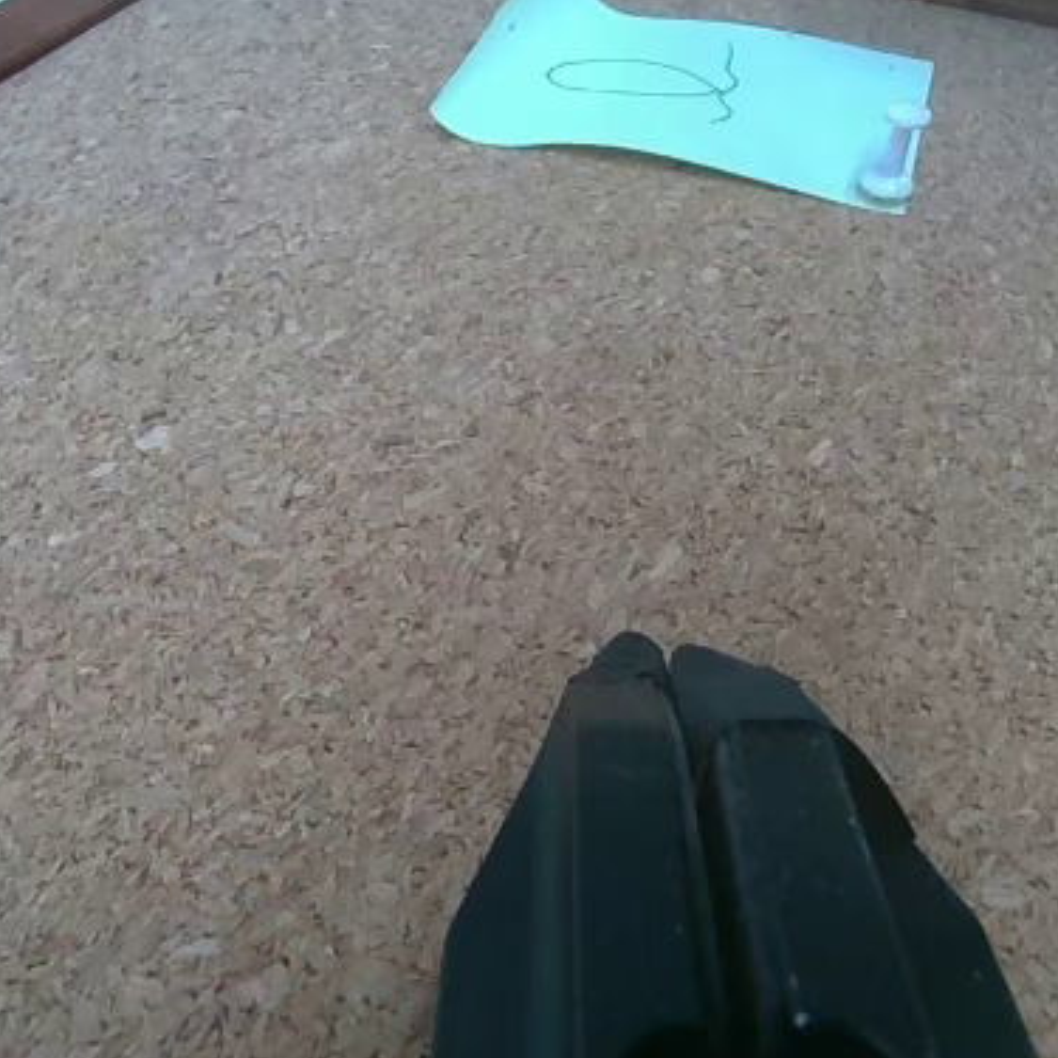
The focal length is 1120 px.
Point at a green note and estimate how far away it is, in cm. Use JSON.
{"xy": [777, 105], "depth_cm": 17.6}
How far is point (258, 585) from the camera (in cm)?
11.3
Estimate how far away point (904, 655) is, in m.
0.109
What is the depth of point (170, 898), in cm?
9.2
